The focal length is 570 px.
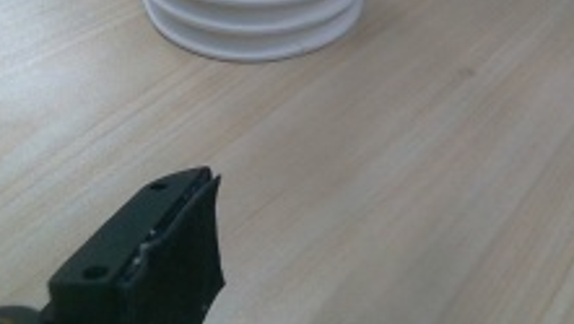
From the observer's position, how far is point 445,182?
0.170 metres

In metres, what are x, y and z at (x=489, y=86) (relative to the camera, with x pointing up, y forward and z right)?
(0.028, 0.201, 0.075)

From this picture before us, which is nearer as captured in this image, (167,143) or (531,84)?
(167,143)

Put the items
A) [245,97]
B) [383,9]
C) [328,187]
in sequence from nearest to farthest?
[328,187] < [245,97] < [383,9]

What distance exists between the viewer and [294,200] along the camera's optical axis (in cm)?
16.6

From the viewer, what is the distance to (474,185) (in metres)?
0.170

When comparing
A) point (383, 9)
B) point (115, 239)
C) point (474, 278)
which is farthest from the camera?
point (383, 9)

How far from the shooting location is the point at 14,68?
0.203 meters

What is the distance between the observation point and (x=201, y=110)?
0.191m

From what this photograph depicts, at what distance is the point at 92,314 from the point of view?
6.8 centimetres

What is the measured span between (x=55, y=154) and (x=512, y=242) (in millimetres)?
138

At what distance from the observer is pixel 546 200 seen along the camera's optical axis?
16.6 centimetres

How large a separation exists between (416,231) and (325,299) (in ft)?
0.111

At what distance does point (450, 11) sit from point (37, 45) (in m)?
0.160

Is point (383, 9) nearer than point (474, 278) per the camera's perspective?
No

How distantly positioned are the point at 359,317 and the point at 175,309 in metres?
0.071

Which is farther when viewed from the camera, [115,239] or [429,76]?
[429,76]

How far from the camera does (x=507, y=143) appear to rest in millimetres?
182

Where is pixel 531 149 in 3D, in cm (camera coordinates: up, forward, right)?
(0.4, 18.0, 8.2)

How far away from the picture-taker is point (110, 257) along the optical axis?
7.3 cm

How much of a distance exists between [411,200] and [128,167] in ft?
0.279

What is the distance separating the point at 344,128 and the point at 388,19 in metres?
0.067

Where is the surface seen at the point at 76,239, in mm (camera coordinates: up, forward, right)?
(-21, 158, -55)
